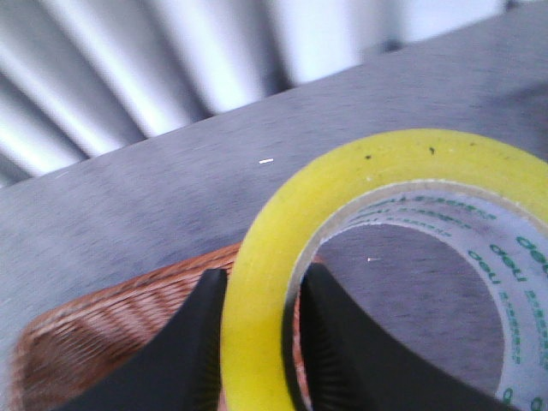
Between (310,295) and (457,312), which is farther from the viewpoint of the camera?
(457,312)

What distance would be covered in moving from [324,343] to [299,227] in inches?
1.01

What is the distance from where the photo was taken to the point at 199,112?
0.510m

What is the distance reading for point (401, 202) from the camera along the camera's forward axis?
11.4 centimetres

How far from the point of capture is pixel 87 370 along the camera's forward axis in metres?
0.347

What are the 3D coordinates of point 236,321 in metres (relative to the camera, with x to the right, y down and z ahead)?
(-0.008, 0.030, 0.092)

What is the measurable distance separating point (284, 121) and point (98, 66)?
198 millimetres

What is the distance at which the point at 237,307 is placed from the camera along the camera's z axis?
0.093m

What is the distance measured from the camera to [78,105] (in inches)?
17.42

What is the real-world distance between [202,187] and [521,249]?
359 mm

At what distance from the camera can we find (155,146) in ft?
1.605

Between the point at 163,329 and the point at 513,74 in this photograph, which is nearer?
the point at 163,329

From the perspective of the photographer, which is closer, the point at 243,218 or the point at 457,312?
the point at 457,312

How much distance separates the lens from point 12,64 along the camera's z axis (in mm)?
385

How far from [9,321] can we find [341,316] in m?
0.434

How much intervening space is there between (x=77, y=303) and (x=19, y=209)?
8.65 inches

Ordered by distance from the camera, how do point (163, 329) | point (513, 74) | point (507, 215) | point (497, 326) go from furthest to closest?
1. point (513, 74)
2. point (497, 326)
3. point (507, 215)
4. point (163, 329)

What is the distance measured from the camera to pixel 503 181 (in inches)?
3.87

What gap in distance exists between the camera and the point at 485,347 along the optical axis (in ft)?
1.059

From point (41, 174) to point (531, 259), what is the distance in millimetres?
526

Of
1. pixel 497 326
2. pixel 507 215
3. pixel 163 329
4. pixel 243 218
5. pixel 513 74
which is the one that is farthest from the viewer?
pixel 513 74

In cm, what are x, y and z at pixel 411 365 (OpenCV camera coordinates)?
(2.2, 2.9, 6.8)

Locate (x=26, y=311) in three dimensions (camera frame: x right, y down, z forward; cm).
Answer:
(-24.0, 12.0, 40.8)
